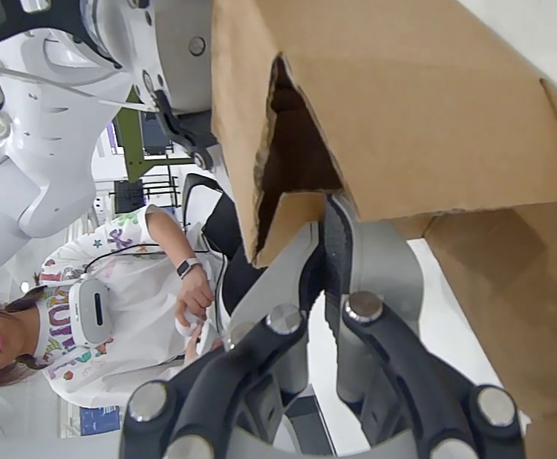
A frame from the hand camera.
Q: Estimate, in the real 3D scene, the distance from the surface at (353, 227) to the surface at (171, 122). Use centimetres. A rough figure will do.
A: My estimate is 11 cm.
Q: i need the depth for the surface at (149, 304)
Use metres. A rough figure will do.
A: Roughly 0.94 m from the viewpoint.
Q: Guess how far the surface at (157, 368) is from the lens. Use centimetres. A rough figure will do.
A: The surface at (157, 368) sits about 93 cm away.
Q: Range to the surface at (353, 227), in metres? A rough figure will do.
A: 0.09 m or so.
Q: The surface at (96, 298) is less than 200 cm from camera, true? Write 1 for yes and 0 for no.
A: 1
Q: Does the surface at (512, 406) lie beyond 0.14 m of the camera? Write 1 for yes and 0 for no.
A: 0
